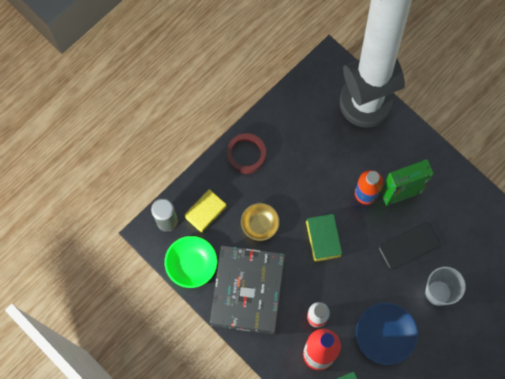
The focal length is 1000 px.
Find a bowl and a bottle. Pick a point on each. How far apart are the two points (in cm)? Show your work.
Bowl: pixel (190, 261), depth ≈ 247.9 cm
Bottle: pixel (318, 314), depth ≈ 233.4 cm
Offset across the image ≈ 32.9 cm
Depth offset = 247.9 - 233.4 = 14.5 cm
Total distance = sqrt(offset across the image^2 + depth offset^2) = sqrt(32.9^2 + 14.5^2) = 36.0 cm
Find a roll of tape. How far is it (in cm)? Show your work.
Location: (244, 138)
Edge pixels: (246, 133), (246, 173)
Apparent span = 173 - 133 = 40 px
Physical span ≈ 10.4 cm
Distance = focal length * physical span / apparent span = 1000 * 10.4 / 40 = 260.0 cm
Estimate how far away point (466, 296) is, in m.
2.457
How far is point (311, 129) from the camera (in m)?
2.573
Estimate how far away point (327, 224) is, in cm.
247.4
